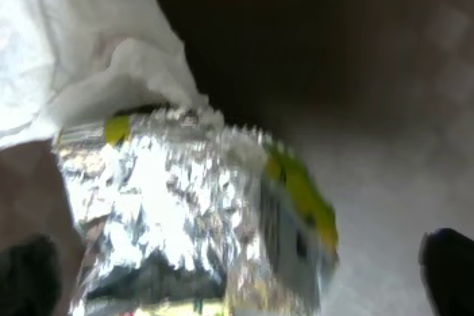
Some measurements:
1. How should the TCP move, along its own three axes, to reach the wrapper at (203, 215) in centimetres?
0.7 cm left / 0.9 cm up / 0.2 cm forward
